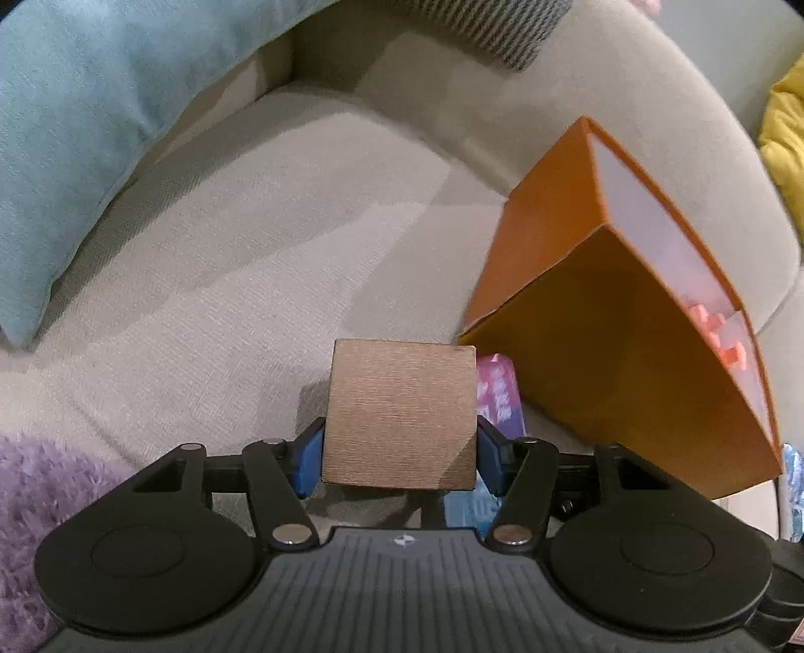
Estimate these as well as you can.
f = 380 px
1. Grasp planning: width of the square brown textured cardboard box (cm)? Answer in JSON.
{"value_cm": 5.2}
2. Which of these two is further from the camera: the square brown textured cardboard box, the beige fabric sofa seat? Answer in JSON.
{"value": "beige fabric sofa seat"}
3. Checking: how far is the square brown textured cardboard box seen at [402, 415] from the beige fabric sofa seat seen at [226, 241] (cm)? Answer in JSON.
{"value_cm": 13.4}
